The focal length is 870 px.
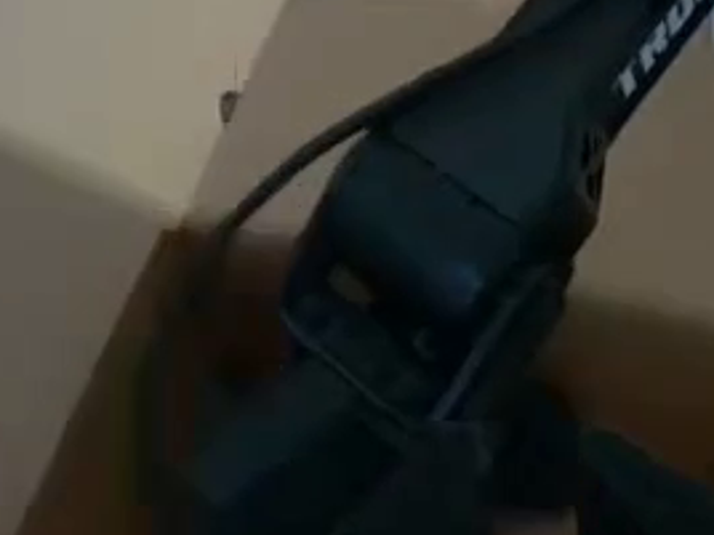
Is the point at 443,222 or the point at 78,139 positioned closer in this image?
the point at 443,222

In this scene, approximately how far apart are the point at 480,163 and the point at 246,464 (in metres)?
0.112

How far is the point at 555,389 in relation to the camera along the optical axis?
40.5 centimetres

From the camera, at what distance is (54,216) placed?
35.0 centimetres

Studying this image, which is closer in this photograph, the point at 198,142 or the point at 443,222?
the point at 443,222

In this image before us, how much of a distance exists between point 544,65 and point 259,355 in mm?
207

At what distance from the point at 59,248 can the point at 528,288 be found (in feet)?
0.616

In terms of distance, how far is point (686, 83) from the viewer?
15.81 inches

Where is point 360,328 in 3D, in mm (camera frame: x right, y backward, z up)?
(2, -269, -19)

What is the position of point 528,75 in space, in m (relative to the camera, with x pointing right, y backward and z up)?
(0.051, -0.252, 0.056)

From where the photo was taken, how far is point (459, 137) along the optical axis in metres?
0.253

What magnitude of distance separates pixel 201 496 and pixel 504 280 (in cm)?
10.9

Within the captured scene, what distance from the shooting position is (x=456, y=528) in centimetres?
7.6

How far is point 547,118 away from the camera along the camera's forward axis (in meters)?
0.246

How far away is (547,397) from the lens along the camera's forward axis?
0.405m

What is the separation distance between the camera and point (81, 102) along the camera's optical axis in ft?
2.266

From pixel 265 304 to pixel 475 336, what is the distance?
0.499 ft

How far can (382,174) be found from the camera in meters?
0.258

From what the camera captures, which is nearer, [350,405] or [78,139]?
[350,405]

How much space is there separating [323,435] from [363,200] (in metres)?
0.071

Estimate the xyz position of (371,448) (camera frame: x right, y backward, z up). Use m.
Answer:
(0.005, -0.272, -0.057)
